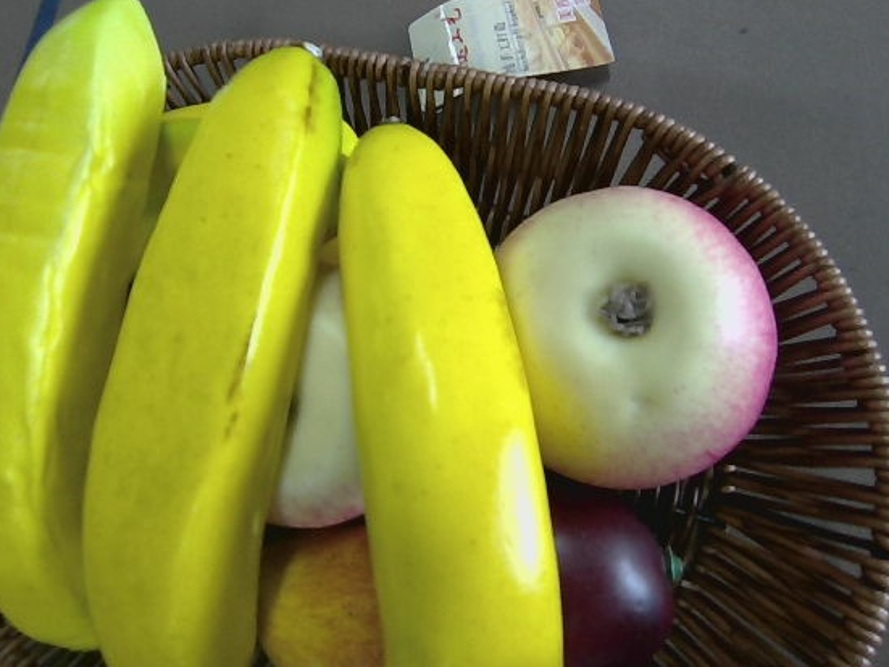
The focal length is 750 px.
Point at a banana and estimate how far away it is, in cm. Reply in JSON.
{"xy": [452, 477], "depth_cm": 14.8}
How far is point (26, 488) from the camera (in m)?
0.175
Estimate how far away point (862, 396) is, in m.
0.200
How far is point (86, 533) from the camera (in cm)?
17.0
